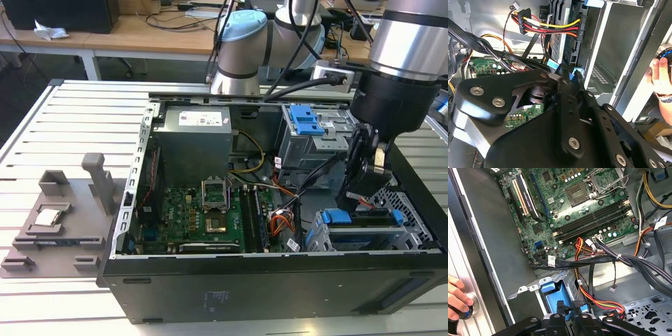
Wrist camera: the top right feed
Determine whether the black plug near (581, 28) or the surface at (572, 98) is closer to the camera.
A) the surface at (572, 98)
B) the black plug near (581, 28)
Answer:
A
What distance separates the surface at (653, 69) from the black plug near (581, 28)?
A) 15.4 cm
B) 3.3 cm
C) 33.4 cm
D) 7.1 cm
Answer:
C
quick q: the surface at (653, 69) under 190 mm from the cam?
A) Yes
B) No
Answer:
B
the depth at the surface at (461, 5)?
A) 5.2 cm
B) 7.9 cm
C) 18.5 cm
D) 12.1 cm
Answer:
C
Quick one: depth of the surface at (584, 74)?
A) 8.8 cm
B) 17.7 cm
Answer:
B
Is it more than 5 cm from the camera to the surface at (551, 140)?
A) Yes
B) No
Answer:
A
